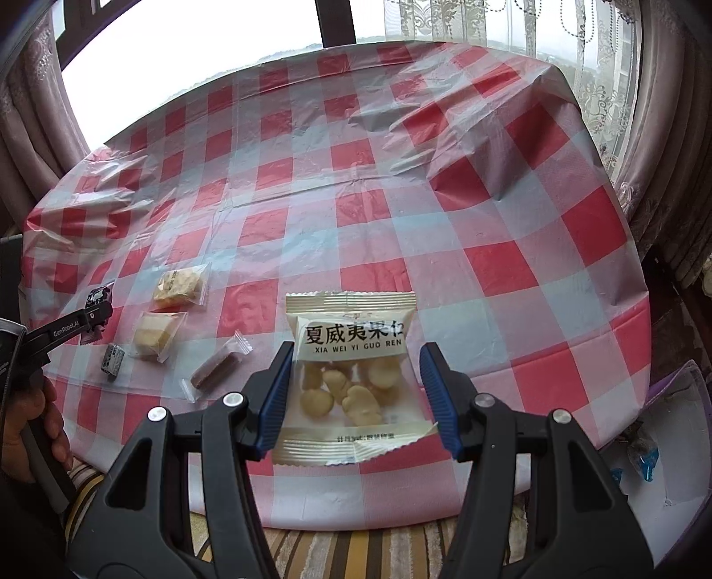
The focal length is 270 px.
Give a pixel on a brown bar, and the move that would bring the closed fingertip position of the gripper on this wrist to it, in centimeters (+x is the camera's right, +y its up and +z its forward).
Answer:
(218, 368), offset (-11.2, -3.4, 5.6)

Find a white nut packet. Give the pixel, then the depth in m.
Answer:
[352,379], 0.100 m

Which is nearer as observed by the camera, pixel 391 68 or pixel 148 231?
pixel 148 231

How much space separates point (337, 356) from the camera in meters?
0.10

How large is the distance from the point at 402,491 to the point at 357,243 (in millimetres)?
207

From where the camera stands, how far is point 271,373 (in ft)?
0.30

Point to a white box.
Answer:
[668,446]

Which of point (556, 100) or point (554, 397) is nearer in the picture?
point (554, 397)

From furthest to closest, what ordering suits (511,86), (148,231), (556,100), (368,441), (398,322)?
(148,231) → (511,86) → (556,100) → (398,322) → (368,441)

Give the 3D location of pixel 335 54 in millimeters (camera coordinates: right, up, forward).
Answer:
(-46, 412, 382)

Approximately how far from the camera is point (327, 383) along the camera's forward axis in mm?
99

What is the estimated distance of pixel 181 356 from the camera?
0.651ft

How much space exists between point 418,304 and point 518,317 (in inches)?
3.21

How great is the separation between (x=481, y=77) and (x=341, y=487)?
0.43m

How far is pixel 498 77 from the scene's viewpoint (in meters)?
0.23

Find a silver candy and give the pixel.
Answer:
(114, 359)

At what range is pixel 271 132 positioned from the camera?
38.6cm

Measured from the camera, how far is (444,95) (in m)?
0.29

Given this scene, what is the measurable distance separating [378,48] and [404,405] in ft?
1.80

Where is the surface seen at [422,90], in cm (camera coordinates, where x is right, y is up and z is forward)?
(9.0, 27.4, 32.9)

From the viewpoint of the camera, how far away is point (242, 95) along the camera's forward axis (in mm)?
392
